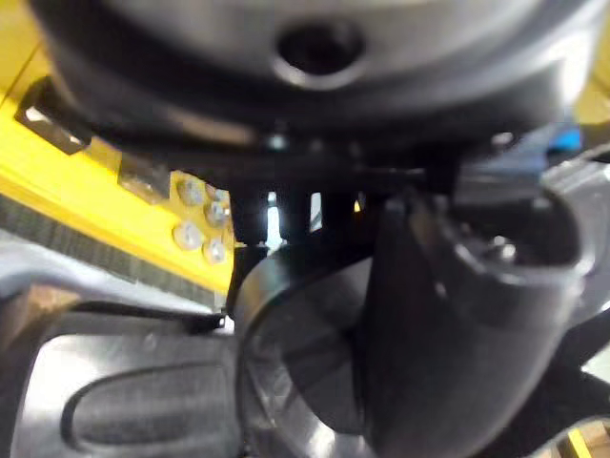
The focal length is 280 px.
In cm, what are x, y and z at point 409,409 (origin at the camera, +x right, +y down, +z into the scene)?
(2.1, 3.7, 6.4)

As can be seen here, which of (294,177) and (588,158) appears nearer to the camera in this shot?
(294,177)

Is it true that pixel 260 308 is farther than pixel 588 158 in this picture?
No

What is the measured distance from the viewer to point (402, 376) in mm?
63

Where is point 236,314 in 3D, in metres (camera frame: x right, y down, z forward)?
(-0.024, 0.021, 0.084)

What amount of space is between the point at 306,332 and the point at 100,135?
2.57 inches

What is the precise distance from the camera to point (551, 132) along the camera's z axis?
0.05m

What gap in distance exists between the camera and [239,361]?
0.258ft

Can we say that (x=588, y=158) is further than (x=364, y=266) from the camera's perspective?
Yes

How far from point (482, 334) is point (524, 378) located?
0.049 ft

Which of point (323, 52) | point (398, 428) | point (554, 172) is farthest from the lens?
point (554, 172)

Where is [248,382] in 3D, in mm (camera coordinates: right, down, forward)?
(-19, 38, 79)

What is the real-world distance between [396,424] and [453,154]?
0.204 ft

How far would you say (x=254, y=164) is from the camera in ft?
0.19

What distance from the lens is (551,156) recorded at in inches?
3.52

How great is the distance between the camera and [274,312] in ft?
0.25

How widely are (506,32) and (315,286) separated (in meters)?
0.06

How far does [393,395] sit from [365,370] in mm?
10

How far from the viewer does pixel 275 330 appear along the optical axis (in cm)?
7.7

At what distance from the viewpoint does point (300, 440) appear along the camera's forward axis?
3.41 inches

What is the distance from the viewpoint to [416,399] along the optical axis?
2.45 inches

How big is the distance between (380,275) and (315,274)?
0.02 m

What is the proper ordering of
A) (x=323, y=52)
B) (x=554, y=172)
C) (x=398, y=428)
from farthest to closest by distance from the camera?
1. (x=554, y=172)
2. (x=398, y=428)
3. (x=323, y=52)
